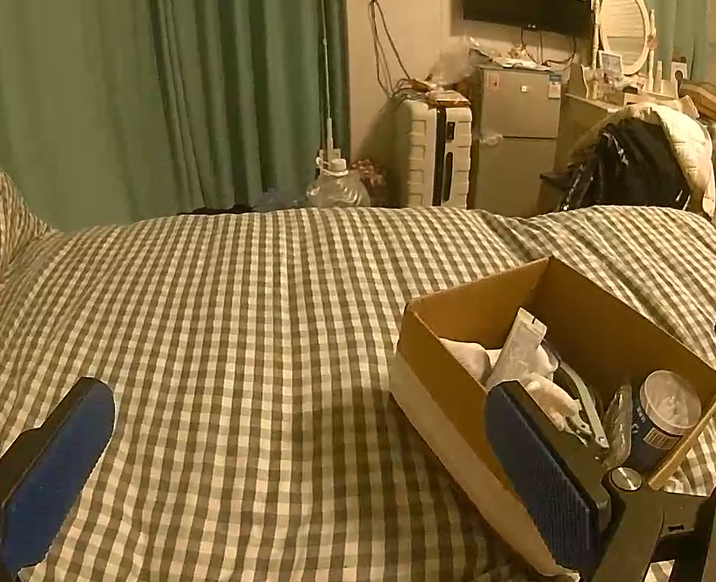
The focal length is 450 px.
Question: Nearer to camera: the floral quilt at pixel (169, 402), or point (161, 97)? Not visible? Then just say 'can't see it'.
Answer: can't see it

Question: Tell me the distance from the viewpoint to the box at pixel (477, 310). Not visible? Then just say 'can't see it'.
Answer: around 0.388 m

